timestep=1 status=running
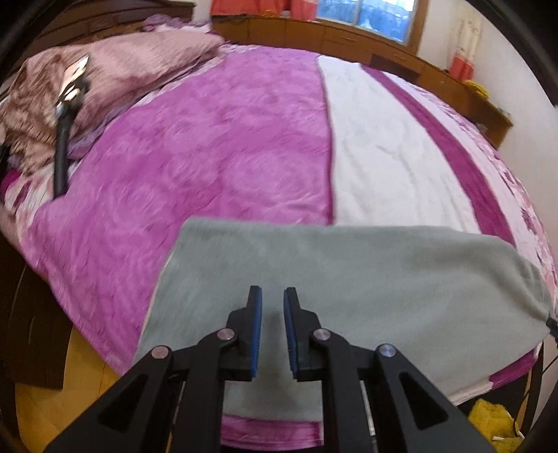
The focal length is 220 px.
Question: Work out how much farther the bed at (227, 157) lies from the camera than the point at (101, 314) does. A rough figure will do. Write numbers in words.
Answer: Eleven centimetres

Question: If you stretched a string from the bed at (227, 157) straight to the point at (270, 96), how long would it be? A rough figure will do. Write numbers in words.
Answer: Twenty-six centimetres

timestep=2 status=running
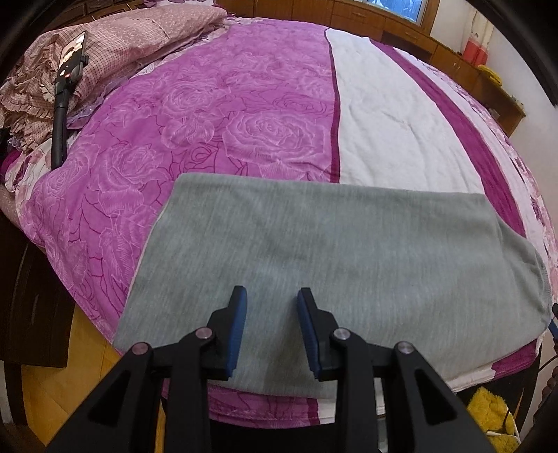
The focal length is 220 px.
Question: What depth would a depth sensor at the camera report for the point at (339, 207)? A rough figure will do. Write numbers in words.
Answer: Fifteen centimetres

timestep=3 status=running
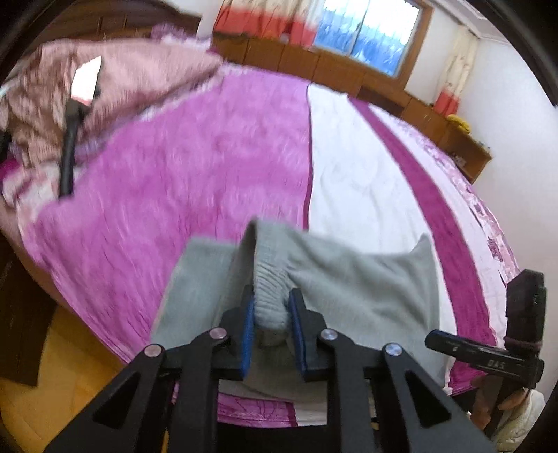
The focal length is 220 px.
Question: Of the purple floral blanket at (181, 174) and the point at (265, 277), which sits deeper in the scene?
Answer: The purple floral blanket at (181, 174)

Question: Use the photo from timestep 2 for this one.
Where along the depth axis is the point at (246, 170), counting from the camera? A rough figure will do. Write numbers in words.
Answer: Seventeen centimetres

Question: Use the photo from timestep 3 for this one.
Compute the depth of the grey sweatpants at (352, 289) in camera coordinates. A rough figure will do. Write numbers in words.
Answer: Eighteen centimetres

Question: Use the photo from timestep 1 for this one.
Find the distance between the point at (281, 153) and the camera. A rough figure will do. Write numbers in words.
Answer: Twenty-five centimetres

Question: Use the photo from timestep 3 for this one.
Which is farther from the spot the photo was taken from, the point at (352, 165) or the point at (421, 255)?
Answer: The point at (352, 165)

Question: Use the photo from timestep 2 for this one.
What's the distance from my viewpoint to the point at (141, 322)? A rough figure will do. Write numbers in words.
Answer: Eleven centimetres

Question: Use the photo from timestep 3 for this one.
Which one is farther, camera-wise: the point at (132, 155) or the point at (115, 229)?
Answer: The point at (132, 155)

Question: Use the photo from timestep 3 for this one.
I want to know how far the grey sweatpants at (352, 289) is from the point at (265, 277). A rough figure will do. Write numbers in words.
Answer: Ten centimetres

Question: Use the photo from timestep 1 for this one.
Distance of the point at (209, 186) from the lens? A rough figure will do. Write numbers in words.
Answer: Twenty centimetres

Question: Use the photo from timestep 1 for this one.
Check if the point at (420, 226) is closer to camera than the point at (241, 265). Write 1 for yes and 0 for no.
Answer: 0

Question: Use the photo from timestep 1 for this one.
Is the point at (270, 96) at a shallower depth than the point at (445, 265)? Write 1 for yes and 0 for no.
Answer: 0

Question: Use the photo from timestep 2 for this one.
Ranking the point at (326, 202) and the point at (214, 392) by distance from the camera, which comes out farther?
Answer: The point at (326, 202)

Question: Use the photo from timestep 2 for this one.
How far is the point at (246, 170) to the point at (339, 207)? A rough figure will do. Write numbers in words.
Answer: Eight centimetres

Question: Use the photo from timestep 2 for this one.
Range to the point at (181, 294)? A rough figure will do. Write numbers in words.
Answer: Twelve centimetres

